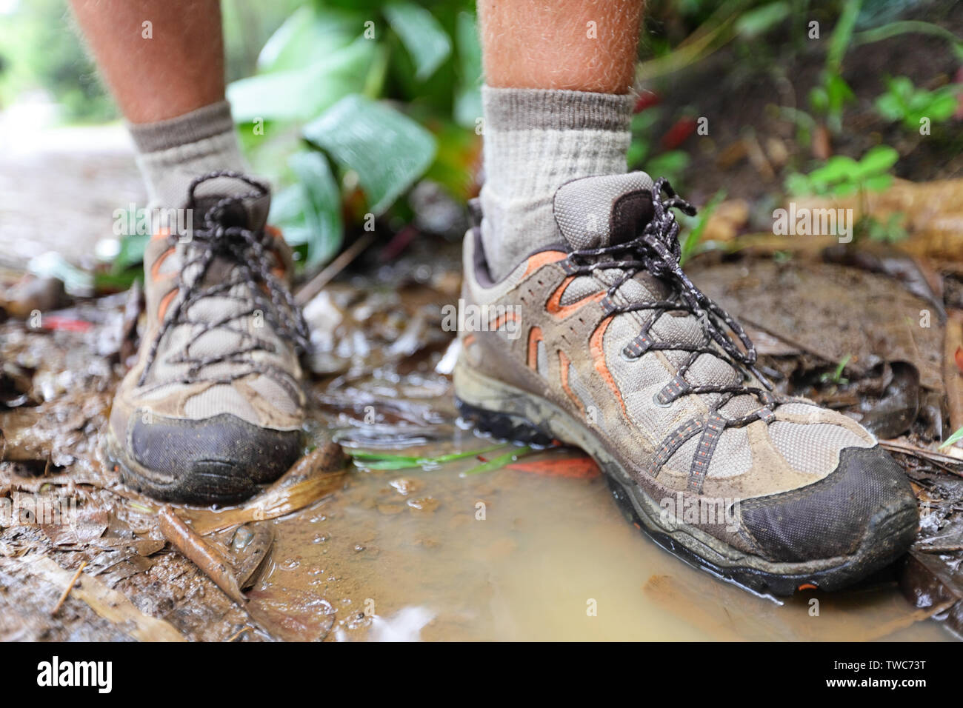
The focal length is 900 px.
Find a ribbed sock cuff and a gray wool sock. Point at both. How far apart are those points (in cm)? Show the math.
Ribbed sock cuff: at (555, 109), depth ≈ 51.4 cm
Gray wool sock: at (542, 161), depth ≈ 52.7 cm
Offset across the image ≈ 2.8 cm
Depth offset = 52.7 - 51.4 = 1.3 cm
Straight-line distance = sqrt(offset across the image^2 + depth offset^2) = sqrt(2.8^2 + 1.3^2) = 3.1 cm
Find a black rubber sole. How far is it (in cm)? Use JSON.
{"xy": [694, 560], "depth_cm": 45.9}
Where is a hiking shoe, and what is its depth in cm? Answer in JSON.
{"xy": [674, 400], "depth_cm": 48.1}
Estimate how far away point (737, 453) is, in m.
0.46
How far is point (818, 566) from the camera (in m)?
0.42
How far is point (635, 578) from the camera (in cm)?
45.3
